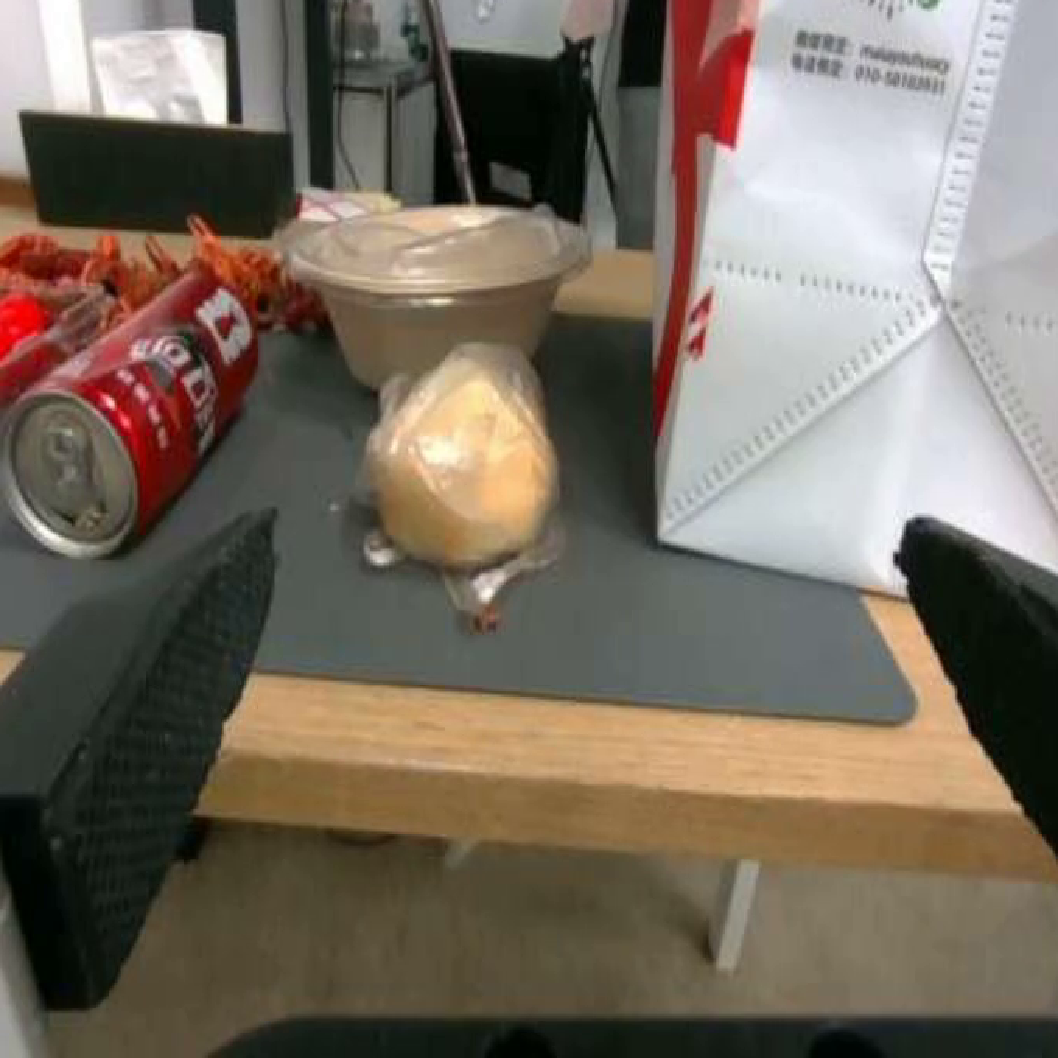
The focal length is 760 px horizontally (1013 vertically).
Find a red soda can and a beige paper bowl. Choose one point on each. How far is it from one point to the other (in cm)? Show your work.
Red soda can: at (112, 433), depth ≈ 28.3 cm
Beige paper bowl: at (397, 301), depth ≈ 37.7 cm
Difference across the image ≈ 10.8 cm
Depth difference = 37.7 − 28.3 = 9.4 cm
Straight-line distance = √(difference across the image² + depth difference²) = √(10.8² + 9.4²) = 14.3 cm
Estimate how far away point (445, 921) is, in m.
1.07
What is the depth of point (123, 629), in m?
0.09
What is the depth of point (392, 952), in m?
1.02
